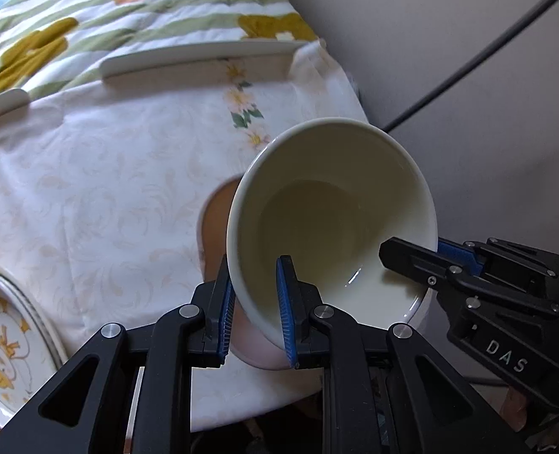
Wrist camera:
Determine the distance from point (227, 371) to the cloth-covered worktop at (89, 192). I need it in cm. 19.1 cm
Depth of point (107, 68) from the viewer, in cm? 18.7 cm
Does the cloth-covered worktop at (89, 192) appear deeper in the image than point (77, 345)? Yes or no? yes
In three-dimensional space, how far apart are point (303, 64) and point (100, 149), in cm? 22.3 cm
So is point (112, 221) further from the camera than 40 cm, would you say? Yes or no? no
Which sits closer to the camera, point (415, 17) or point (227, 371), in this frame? point (227, 371)
